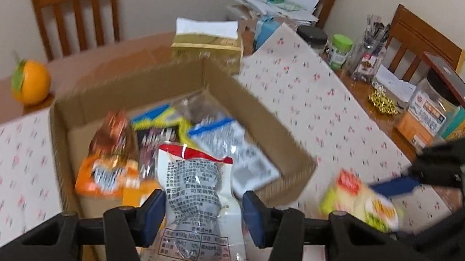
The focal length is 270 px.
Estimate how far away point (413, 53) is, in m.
0.845
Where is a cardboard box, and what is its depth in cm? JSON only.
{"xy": [224, 51], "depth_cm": 46.4}
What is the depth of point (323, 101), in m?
0.464
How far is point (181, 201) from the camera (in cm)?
14.5
